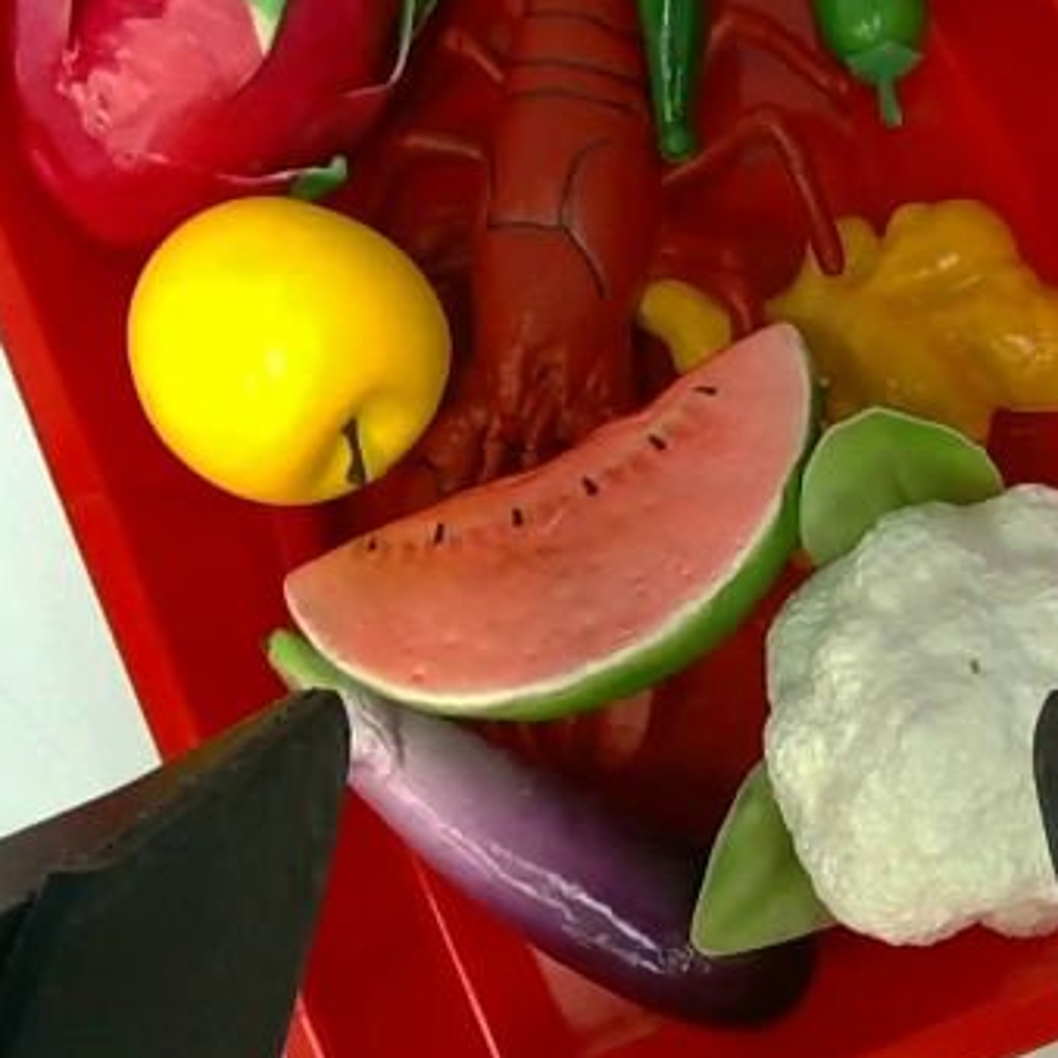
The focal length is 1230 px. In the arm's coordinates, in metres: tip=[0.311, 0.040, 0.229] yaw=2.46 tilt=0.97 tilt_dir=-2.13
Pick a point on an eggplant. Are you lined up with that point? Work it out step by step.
Eggplant: pixel (594, 884)
Where the gripper would land if lowered straight down: (804, 698)
Gap right in the image ≈ -0.057 m
Gap up in the image ≈ -0.047 m
Image right, in the arm's axes = (cos(yaw), sin(yaw)) = (cos(2.46), sin(2.46)) = (-0.777, 0.630)
Image up, in the arm's axes = (-sin(yaw), cos(yaw)) = (-0.630, -0.777)
Move = gap right * image right + gap up * image up = -0.057 * (-0.777, 0.630) + (-0.047) * (-0.630, -0.777) = (0.074, 0.001) m
Goal = tip + move = (0.311, 0.040) + (0.074, 0.001) = (0.385, 0.041) m
Length of the move = sqrt(0.074^2 + 0.001^2) = 0.074 m
Lined up (within 0.02 m)? 0.074 >= 0.02, so no
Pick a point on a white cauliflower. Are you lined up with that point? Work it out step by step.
White cauliflower: pixel (919, 656)
Where the gripper would land if lowered straight down: (804, 698)
Gap right in the image ≈ 0.028 m
Gap up in the image ≈ 0.010 m
Image right, in the arm's axes = (cos(yaw), sin(yaw)) = (cos(2.46), sin(2.46)) = (-0.777, 0.630)
Image up, in the arm's axes = (-sin(yaw), cos(yaw)) = (-0.630, -0.777)
Move = gap right * image right + gap up * image up = 0.028 * (-0.777, 0.630) + 0.010 * (-0.630, -0.777) = (-0.028, 0.010) m
Goal = tip + move = (0.311, 0.040) + (-0.028, 0.010) = (0.283, 0.050) m
Length of the move = sqrt((-0.028)^2 + 0.010^2) = 0.030 m
Lined up (within 0.02 m)? 0.030 >= 0.02, so no
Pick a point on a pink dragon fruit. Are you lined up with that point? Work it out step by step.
Pink dragon fruit: pixel (210, 1)
Where the gripper would land if lowered straight down: (804, 698)
Gap right in the image ≈ -0.142 m
Gap up in the image ≈ 0.176 m
Image right, in the arm's axes = (cos(yaw), sin(yaw)) = (cos(2.46), sin(2.46)) = (-0.777, 0.630)
Image up, in the arm's axes = (-sin(yaw), cos(yaw)) = (-0.630, -0.777)
Move = gap right * image right + gap up * image up = -0.142 * (-0.777, 0.630) + 0.176 * (-0.630, -0.777) = (-0.001, -0.226) m
Goal = tip + move = (0.311, 0.040) + (-0.001, -0.226) = (0.310, -0.186) m
Length of the move = sqrt((-0.001)^2 + (-0.226)^2) = 0.226 m
Lined up (within 0.02 m)? 0.226 >= 0.02, so no
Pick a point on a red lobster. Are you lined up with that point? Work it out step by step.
Red lobster: pixel (572, 238)
Where the gripper would land if lowered straight down: (804, 698)
Gap right in the image ≈ -0.060 m
Gap up in the image ≈ 0.121 m
Image right, in the arm's axes = (cos(yaw), sin(yaw)) = (cos(2.46), sin(2.46)) = (-0.777, 0.630)
Image up, in the arm's axes = (-sin(yaw), cos(yaw)) = (-0.630, -0.777)
Move = gap right * image right + gap up * image up = -0.060 * (-0.777, 0.630) + 0.121 * (-0.630, -0.777) = (-0.030, -0.132) m
Goal = tip + move = (0.311, 0.040) + (-0.030, -0.132) = (0.281, -0.092) m
Length of the move = sqrt((-0.030)^2 + (-0.132)^2) = 0.135 m
Lined up (within 0.02 m)? 0.135 >= 0.02, so no
